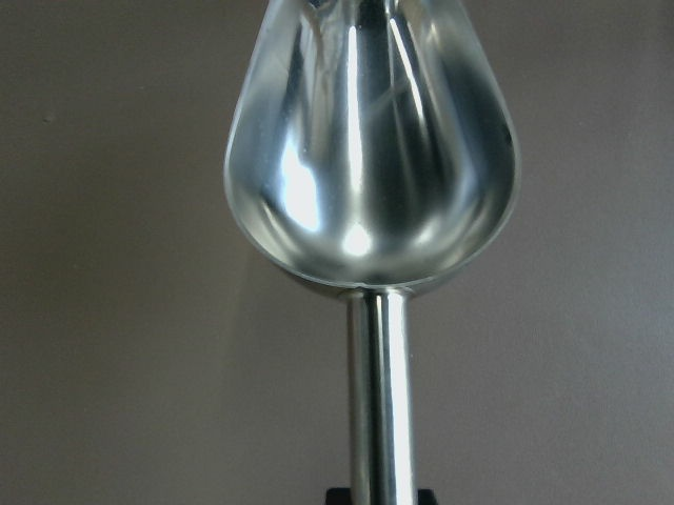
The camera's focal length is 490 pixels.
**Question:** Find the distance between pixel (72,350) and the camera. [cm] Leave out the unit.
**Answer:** 26.8

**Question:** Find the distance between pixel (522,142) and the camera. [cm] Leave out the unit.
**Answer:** 27.4

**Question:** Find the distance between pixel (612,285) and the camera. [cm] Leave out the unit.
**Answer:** 25.8

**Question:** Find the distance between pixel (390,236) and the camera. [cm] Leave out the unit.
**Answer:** 14.3

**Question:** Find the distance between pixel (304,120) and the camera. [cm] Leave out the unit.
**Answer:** 15.5

